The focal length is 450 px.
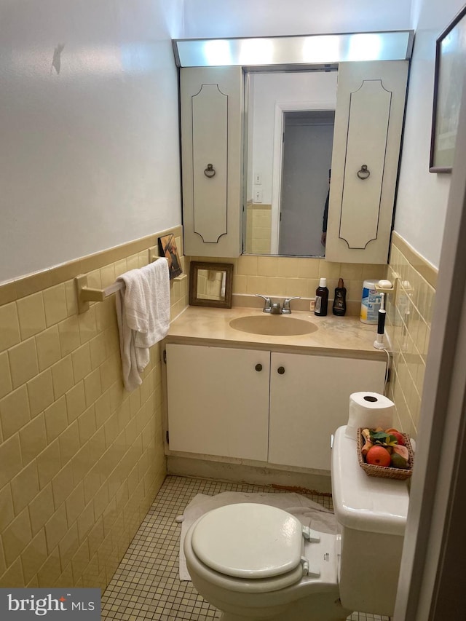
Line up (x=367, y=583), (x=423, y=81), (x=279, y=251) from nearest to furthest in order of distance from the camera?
1. (x=367, y=583)
2. (x=423, y=81)
3. (x=279, y=251)

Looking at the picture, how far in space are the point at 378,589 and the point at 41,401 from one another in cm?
102

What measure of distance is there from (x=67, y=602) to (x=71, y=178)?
120 centimetres

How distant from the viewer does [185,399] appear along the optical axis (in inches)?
84.7

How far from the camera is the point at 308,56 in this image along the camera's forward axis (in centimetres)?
206

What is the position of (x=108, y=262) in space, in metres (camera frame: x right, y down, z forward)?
(-0.42, -0.16, 1.51)

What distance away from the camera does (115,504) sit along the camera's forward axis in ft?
5.60

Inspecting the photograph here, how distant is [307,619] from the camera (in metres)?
1.35

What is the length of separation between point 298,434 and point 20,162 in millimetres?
1590

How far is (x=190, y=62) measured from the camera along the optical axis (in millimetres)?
2137

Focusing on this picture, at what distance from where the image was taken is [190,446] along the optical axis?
7.25ft

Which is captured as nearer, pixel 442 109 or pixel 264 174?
pixel 442 109

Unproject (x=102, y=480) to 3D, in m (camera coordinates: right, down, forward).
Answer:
(-0.46, 0.59, 1.58)

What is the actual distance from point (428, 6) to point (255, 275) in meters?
1.36

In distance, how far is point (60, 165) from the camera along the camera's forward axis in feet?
4.00

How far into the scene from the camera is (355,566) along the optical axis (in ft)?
3.91

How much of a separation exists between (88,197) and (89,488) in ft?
3.07

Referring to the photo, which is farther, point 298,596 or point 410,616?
point 298,596

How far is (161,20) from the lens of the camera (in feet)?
6.16

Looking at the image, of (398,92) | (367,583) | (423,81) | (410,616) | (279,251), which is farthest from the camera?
(279,251)

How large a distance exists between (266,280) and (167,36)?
1229mm

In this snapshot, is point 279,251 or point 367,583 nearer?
point 367,583

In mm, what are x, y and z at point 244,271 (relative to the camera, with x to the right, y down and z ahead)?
(61, -214, 2465)
